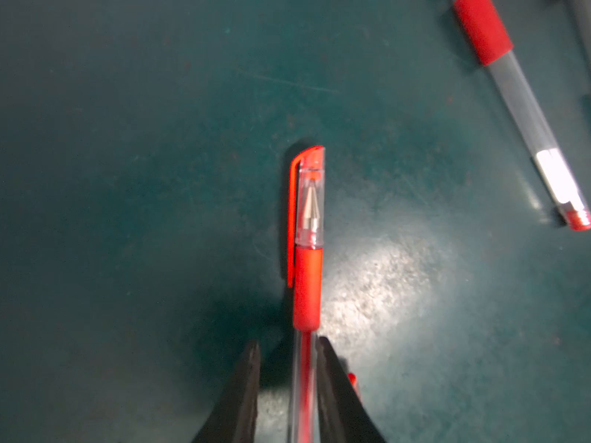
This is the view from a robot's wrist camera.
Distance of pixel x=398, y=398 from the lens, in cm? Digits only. 11.4
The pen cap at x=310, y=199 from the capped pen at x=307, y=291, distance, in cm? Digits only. 3.3
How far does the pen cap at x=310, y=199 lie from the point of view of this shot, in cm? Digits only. 9.6
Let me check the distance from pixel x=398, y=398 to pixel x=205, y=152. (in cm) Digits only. 12.9
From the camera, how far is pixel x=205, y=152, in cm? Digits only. 9.5
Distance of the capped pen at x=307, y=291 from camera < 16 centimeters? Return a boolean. true
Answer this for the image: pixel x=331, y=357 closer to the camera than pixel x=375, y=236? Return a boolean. true
